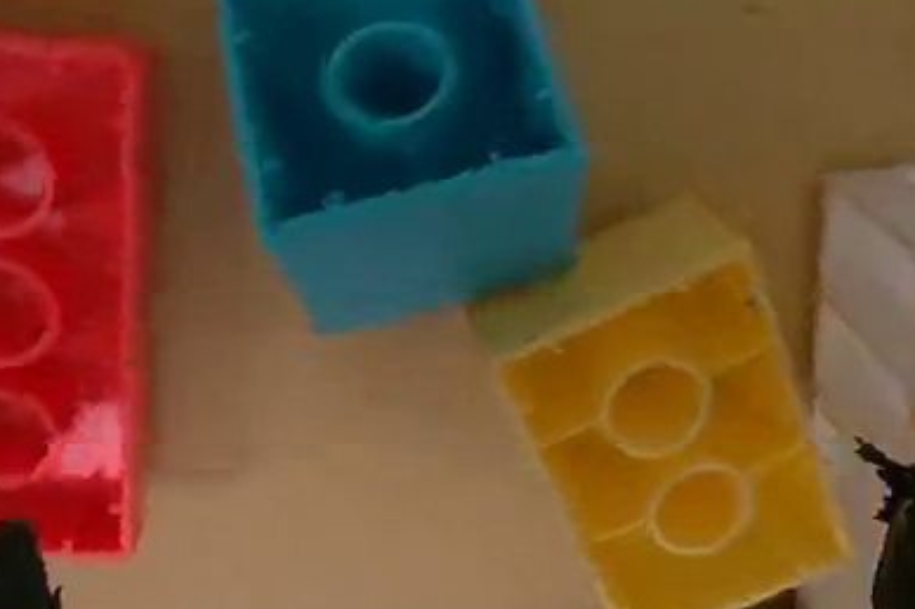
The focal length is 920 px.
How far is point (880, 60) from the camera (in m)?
0.124
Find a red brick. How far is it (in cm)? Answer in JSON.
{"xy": [60, 359], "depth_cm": 11.4}
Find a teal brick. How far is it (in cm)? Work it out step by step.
Position in the image: (395, 204)
Endpoints: (241, 169), (562, 85)
Size in the image = √((562 - 241)² + (169 - 85)²) = 332 px
Real size ≈ 3.4 cm
Depth = focal length · real size / size in the image = 920 · 3.4 / 332 = 9.4 cm
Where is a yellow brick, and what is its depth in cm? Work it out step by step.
Position in the image: (687, 463)
Endpoints: (592, 244), (757, 602)
Size in the image = √((757 - 592)² + (602 - 244)²) = 394 px
Real size ≈ 5.1 cm
Depth = focal length · real size / size in the image = 920 · 5.1 / 394 = 11.9 cm
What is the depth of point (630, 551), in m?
0.118
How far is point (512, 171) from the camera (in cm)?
9.2
